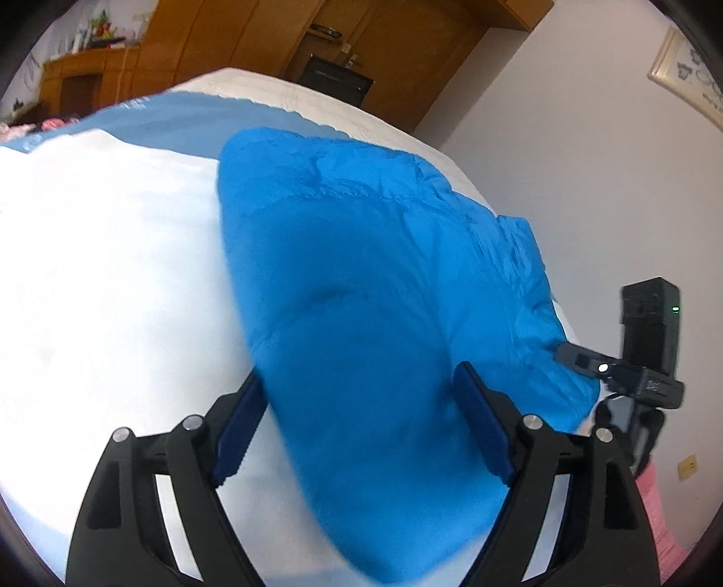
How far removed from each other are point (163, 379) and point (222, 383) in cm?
3.5

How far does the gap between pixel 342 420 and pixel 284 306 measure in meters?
0.06

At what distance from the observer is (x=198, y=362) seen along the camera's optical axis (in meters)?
0.14

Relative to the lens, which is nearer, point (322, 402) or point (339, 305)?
point (322, 402)

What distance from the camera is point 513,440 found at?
66 millimetres

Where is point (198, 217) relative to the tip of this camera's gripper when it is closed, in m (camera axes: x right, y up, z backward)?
(-0.136, 0.102, -0.066)

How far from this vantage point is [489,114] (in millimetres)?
1427

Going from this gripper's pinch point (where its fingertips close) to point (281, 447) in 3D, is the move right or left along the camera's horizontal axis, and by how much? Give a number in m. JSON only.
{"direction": "left", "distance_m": 0.042}

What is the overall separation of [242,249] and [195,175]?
16.8cm

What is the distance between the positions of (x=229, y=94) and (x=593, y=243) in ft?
4.30

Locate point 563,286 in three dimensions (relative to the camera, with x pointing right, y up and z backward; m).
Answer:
(0.845, 0.048, -0.937)

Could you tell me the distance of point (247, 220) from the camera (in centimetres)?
14.5

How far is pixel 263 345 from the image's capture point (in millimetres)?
113

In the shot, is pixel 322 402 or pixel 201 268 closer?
pixel 322 402

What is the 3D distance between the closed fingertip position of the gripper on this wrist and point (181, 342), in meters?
0.10

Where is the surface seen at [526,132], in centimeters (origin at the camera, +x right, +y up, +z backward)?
(93.9, 93.4, -116.0)

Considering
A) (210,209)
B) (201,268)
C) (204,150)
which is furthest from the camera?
(204,150)

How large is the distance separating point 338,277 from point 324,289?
10 millimetres

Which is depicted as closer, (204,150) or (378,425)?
(378,425)

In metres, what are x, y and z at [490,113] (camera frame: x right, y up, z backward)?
(0.875, 1.247, -1.422)

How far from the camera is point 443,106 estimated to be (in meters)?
1.91

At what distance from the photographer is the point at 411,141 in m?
0.89

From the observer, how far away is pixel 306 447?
0.315ft

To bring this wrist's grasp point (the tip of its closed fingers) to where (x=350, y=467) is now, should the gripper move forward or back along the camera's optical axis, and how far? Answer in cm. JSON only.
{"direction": "back", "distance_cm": 3.9}

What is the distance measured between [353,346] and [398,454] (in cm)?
5.0

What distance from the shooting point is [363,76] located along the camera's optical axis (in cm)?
130.8

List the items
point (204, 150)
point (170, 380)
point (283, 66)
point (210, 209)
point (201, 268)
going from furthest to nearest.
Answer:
point (283, 66) > point (204, 150) > point (210, 209) > point (201, 268) > point (170, 380)
